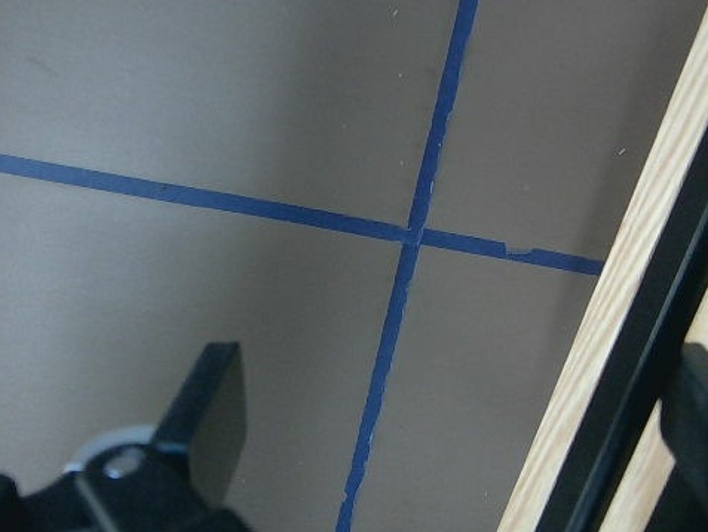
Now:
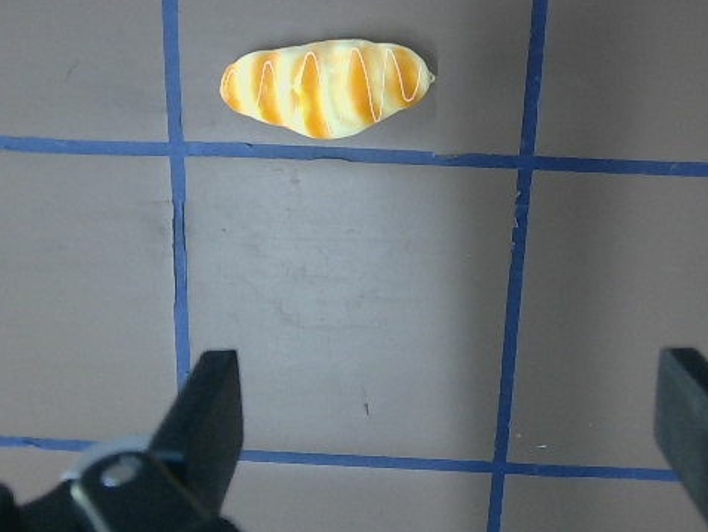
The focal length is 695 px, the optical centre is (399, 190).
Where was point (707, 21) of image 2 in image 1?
[203, 12]
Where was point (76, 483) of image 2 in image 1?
on the gripper
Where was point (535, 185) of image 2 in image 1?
out of view
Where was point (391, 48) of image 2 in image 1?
out of view
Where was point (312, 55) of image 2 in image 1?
out of view
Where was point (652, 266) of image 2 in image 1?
[133, 309]
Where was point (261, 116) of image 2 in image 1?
out of view
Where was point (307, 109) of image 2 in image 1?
out of view
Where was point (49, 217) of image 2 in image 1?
out of view
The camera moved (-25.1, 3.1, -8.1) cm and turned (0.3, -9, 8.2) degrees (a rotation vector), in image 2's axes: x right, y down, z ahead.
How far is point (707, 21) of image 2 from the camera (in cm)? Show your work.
Same point in image 1: (203, 12)
Lens distortion: small
Corrected for the turn = (203, 12) rotated by (-0.3, 9, -8.2) degrees = (295, 43)
Shift in x = 295 - 707 = -412 px
Pixels from centre = 295 - 399 = -104 px
Depth = (focal length × move right - pixels from centre × move ahead) / shift = (695 × (-25.1) - (-104) × (-8.1)) / (-412) = (-17444.5 - 842.4) / (-412) = -18286.9 / (-412) = 44.4 cm
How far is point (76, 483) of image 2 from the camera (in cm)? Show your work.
Same point in image 1: it moves with the camera, so can't triangulate
Depth by eye ≈ 9.6 cm
